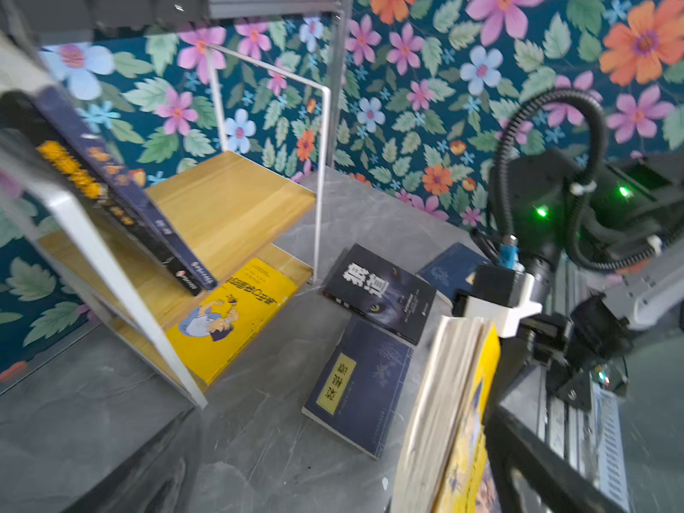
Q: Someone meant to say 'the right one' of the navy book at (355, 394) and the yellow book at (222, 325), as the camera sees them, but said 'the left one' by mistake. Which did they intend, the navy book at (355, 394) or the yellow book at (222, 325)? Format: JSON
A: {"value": "the navy book"}
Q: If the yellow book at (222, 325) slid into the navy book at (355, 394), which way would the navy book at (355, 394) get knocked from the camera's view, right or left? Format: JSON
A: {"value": "right"}
